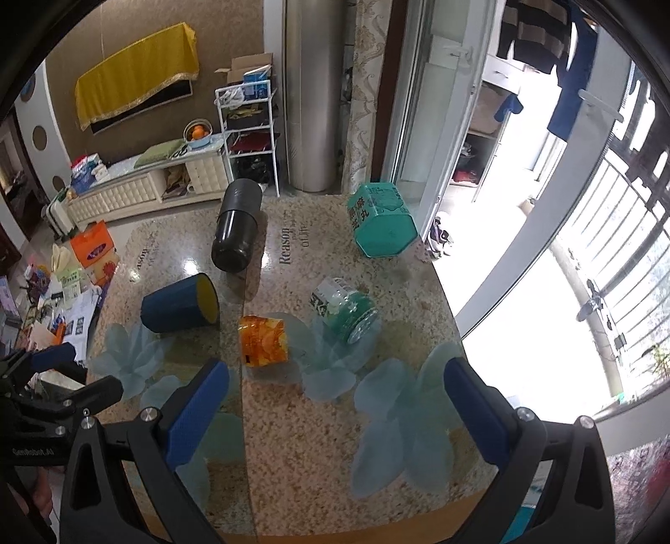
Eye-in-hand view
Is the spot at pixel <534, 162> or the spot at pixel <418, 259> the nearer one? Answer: Comparing the spot at pixel <534, 162> and the spot at pixel <418, 259>, the smaller distance from the camera belongs to the spot at pixel <418, 259>.
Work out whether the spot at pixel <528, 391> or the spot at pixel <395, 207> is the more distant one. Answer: Between the spot at pixel <395, 207> and the spot at pixel <528, 391>, the one that lies farther from the camera is the spot at pixel <528, 391>.
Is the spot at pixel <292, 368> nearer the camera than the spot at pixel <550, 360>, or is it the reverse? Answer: From the camera's viewpoint, the closer of the spot at pixel <292, 368> and the spot at pixel <550, 360> is the spot at pixel <292, 368>.
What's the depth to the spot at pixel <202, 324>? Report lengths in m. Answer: In this image, the depth of the spot at pixel <202, 324> is roughly 0.322 meters.
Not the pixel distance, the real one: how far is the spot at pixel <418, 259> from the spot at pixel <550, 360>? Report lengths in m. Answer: From the spot at pixel <418, 259> to the spot at pixel <550, 360> it is 1.432 meters.
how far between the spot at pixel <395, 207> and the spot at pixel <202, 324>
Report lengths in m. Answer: The distance separating the spot at pixel <395, 207> and the spot at pixel <202, 324> is roughly 0.331 meters.
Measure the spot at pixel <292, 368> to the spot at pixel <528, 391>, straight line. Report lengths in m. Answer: The real-world distance between the spot at pixel <292, 368> and the spot at pixel <528, 391> is approximately 1.392 meters.
